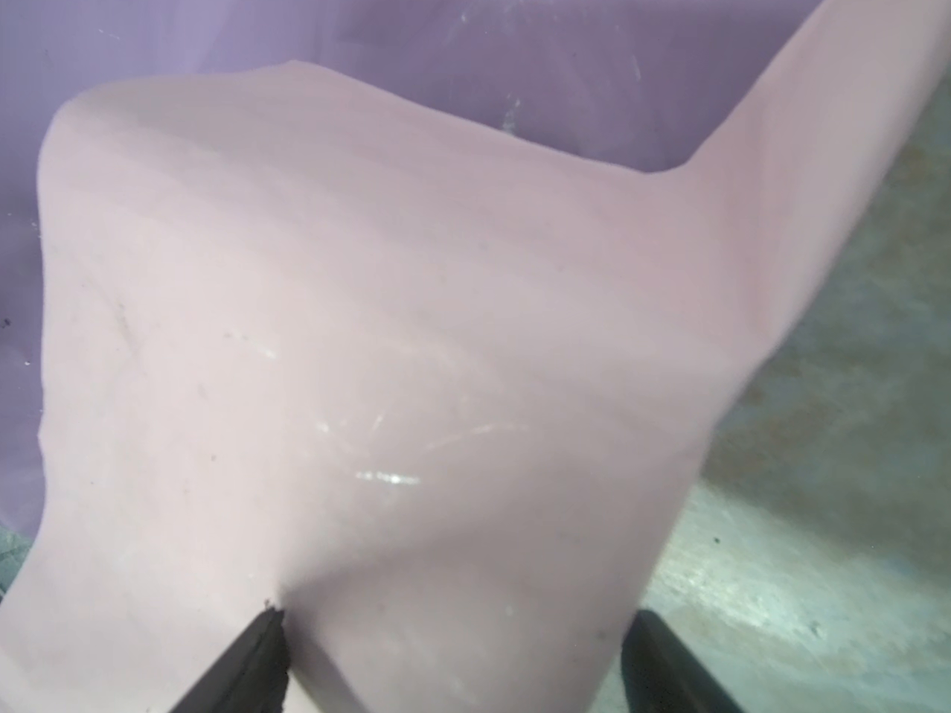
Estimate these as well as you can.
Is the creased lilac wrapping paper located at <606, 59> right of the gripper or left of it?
Relative to the gripper, the creased lilac wrapping paper located at <606, 59> is on the right.
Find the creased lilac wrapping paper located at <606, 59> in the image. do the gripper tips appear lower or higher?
In the image, the gripper tips appear lower than the creased lilac wrapping paper located at <606, 59>.
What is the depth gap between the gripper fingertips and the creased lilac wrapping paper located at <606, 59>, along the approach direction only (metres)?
Only counting the approach direction, the creased lilac wrapping paper located at <606, 59> is forward of the fingertip plane by 0.075 m.
